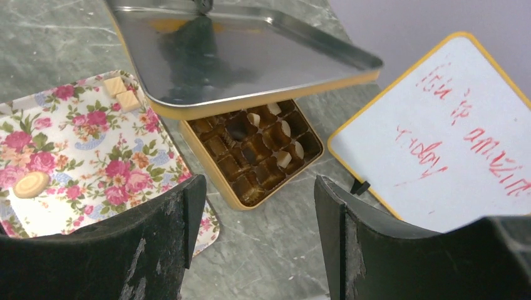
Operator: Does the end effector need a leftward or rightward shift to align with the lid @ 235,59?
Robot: left
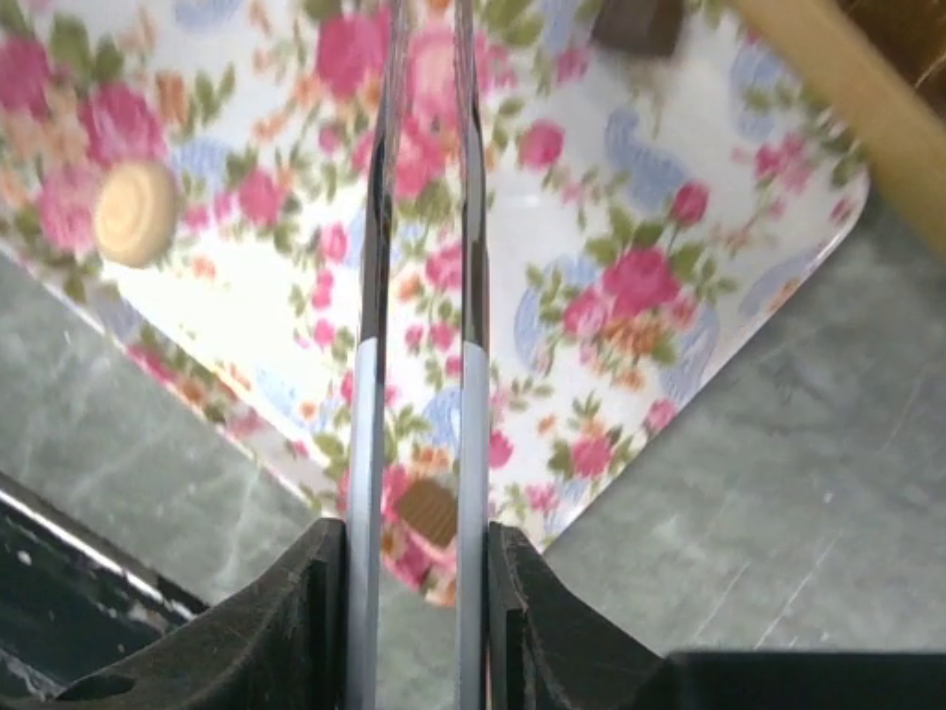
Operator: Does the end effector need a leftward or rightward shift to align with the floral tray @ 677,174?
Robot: right
